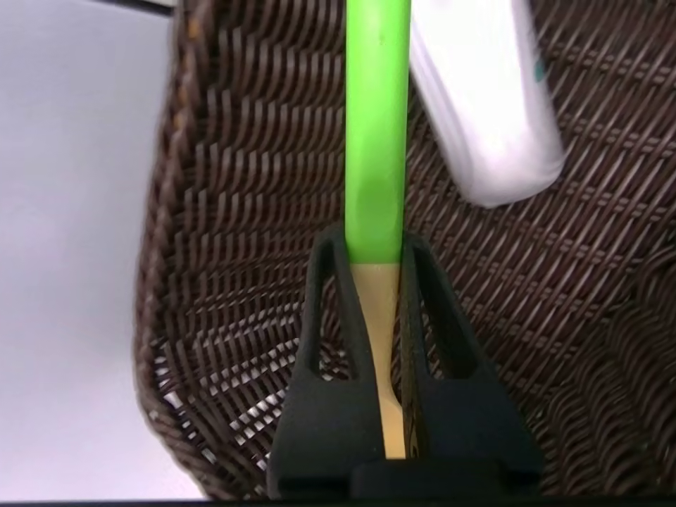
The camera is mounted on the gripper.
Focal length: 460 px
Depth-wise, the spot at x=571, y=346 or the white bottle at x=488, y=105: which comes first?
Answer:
the white bottle at x=488, y=105
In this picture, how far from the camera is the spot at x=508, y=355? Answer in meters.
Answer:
0.201 m
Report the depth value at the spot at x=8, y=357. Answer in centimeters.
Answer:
18.6 cm
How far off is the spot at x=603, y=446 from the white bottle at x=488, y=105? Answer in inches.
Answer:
4.4 in
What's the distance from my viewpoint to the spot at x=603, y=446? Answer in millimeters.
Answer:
139 mm
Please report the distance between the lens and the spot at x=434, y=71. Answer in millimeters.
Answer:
142 mm
